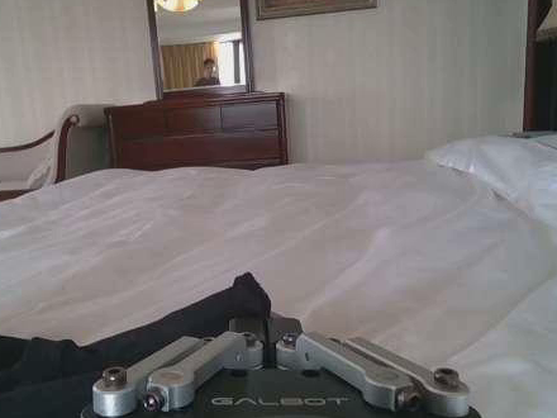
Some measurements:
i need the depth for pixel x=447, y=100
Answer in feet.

11.4 feet

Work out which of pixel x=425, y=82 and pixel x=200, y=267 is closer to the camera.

pixel x=200, y=267

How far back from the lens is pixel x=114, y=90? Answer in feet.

11.8 feet

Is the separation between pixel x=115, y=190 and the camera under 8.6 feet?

yes

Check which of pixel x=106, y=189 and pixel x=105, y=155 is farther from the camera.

pixel x=105, y=155

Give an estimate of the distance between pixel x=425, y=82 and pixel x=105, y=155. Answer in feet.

7.4 feet

